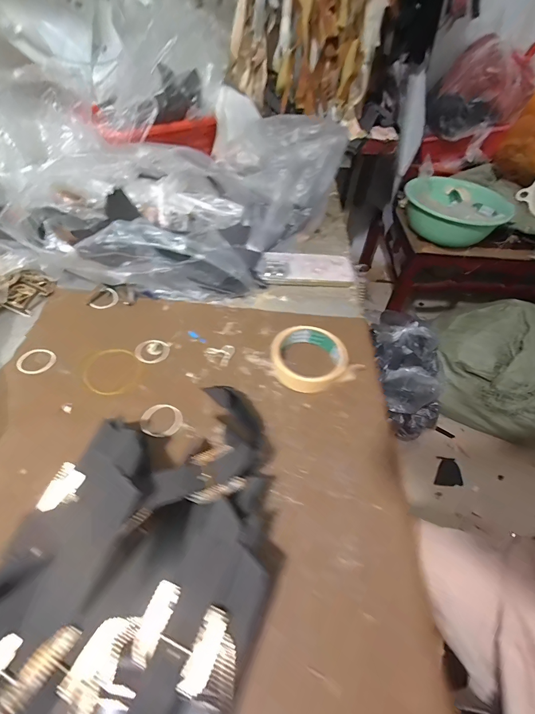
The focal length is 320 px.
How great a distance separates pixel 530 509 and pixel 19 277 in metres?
1.425

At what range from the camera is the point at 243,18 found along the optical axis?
2.710 ft

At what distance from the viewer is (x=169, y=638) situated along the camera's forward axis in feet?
0.719

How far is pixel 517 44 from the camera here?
3.210 feet

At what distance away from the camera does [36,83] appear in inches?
22.23

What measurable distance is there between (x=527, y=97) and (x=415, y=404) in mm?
1010

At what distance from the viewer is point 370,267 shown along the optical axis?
1.738 meters

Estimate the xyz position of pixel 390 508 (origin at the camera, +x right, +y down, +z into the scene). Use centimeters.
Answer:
(12.1, 14.9, 31.9)

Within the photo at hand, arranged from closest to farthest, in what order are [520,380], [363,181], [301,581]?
[301,581] < [520,380] < [363,181]

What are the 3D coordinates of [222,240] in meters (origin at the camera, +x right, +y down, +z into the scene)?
(-0.065, -0.169, 0.471)

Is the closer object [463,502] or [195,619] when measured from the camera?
[195,619]

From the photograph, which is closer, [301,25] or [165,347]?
[165,347]

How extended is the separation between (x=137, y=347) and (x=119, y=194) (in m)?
0.244

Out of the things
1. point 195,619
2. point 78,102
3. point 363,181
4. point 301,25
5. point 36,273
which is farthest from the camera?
point 363,181

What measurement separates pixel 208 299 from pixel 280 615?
1.290 ft

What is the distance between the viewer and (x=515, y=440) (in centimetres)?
112.1

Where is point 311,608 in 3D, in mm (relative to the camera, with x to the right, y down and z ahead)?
(36, 205, 264)

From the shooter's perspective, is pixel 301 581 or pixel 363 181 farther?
pixel 363 181

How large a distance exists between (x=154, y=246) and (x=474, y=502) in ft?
3.808

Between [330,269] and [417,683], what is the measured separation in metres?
0.498

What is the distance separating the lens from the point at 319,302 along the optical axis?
51.7cm

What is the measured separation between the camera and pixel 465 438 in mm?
1155

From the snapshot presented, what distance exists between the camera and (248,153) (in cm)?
65.0
